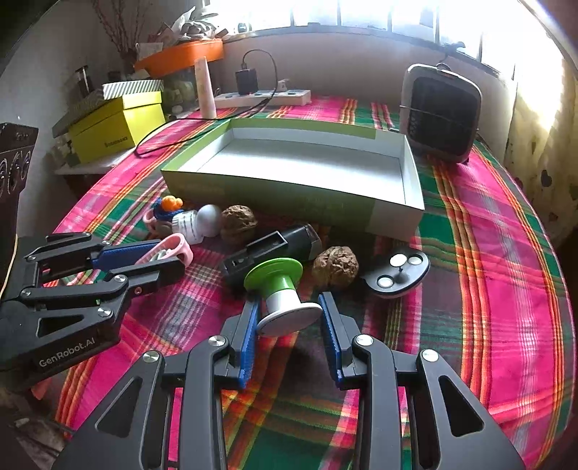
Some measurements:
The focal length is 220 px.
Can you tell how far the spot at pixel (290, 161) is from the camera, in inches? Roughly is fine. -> About 10 in from the camera.
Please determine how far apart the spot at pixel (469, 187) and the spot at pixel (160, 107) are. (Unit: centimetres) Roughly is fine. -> approx 67 cm
